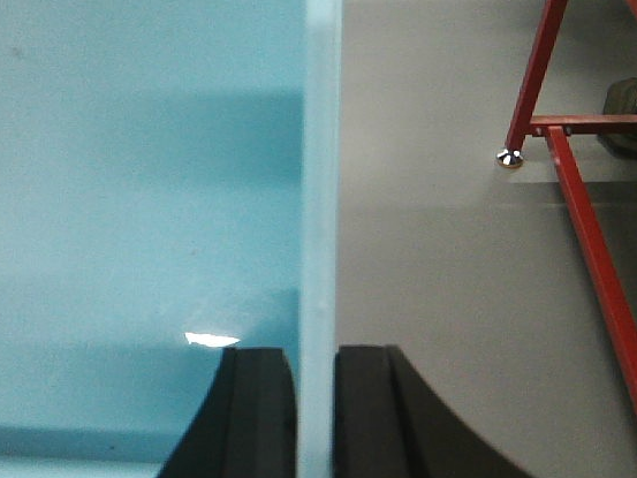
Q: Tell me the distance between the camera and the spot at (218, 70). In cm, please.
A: 23
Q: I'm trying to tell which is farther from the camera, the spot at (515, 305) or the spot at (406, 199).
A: spot at (406, 199)
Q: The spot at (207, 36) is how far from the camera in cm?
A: 22
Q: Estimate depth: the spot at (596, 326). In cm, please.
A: 137
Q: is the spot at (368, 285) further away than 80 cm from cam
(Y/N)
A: Y
